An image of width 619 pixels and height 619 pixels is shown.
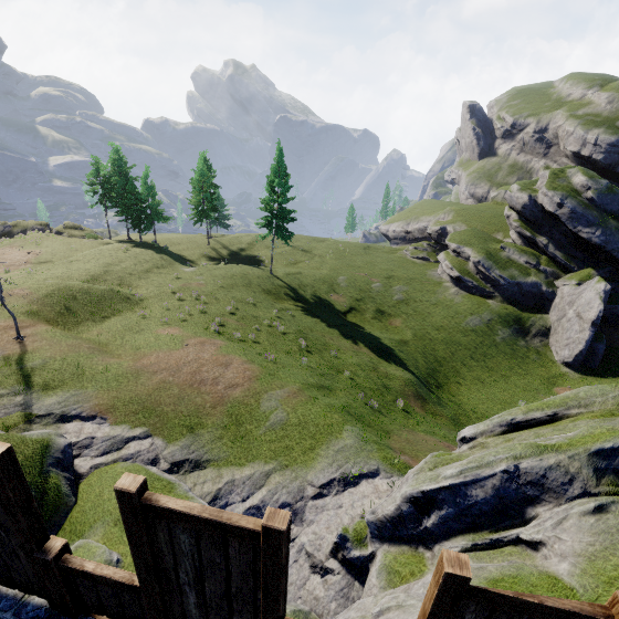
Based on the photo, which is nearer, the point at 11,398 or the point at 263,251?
the point at 11,398

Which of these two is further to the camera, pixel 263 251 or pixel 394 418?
pixel 263 251

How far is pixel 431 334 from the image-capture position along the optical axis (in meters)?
38.9

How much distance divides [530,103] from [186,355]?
265 ft

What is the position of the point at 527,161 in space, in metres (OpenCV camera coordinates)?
(40.82, -27.59, 63.88)

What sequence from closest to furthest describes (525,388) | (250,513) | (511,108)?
(250,513) < (525,388) < (511,108)

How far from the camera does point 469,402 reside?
31158 millimetres

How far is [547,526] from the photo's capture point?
8.47 metres

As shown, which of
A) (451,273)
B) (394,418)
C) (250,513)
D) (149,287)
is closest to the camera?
(250,513)

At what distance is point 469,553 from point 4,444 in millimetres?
11121

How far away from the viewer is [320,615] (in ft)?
40.6

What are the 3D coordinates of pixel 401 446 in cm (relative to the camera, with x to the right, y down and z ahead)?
(509, 748, 1948)

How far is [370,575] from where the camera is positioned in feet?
37.0

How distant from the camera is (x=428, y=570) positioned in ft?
33.3

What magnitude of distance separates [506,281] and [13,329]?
4713 centimetres

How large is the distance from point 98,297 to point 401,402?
87.1 ft

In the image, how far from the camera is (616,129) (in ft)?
170

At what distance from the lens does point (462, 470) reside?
10.1 meters

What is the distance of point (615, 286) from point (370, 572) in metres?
43.4

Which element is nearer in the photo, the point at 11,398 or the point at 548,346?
the point at 11,398

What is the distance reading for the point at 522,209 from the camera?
4362 cm

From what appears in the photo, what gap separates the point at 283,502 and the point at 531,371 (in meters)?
30.7

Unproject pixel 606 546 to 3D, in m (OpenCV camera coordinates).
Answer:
(6.29, 5.01, 7.42)
